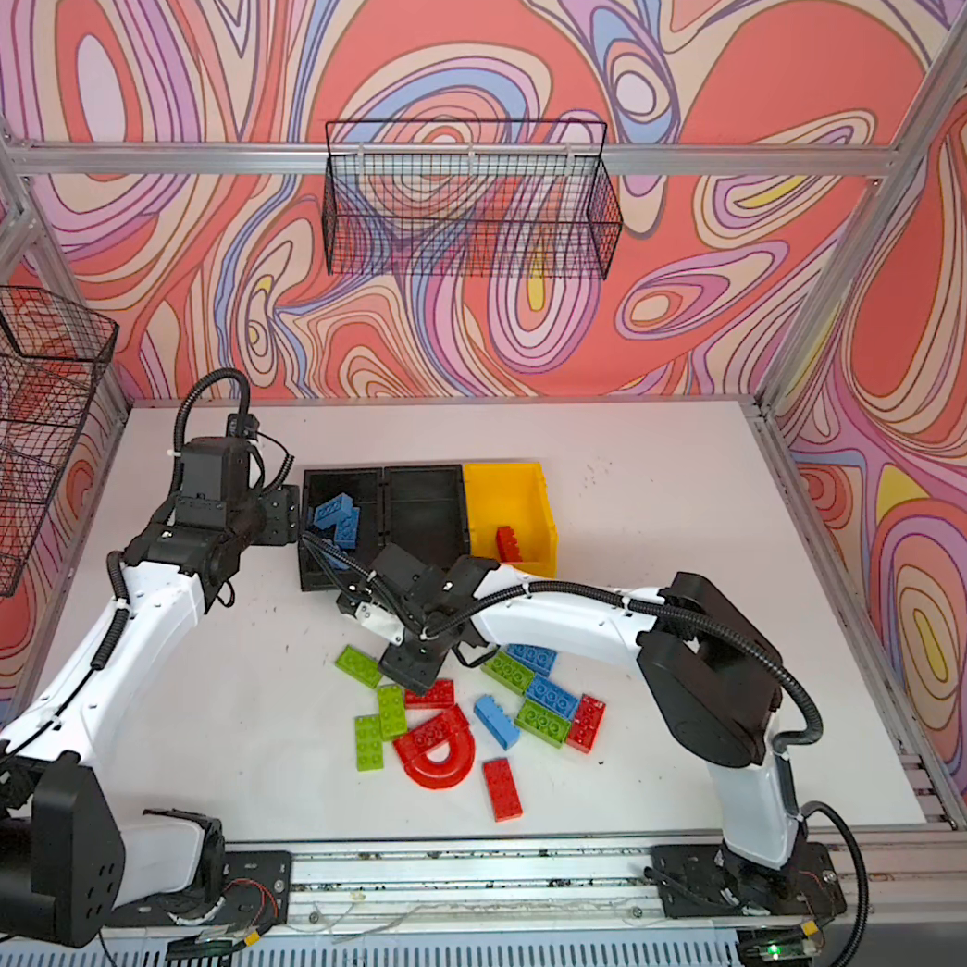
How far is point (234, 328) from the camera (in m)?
1.163
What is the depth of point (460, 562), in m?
0.696
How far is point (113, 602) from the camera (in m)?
0.528
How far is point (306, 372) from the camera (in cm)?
123.5
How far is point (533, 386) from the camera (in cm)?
127.1
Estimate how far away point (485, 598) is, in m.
0.632
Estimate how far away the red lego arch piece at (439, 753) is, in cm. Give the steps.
Opposite edges: (406, 773), (472, 733)
Physical span: about 9.3 cm
Span in pixels = sqrt((472 - 406)^2 + (773 - 733)^2) = 77 px
Focal length: about 680 px
Distance from the camera = focal length * physical span / span in pixels = 680 * 9.3 / 77 = 82.1 cm
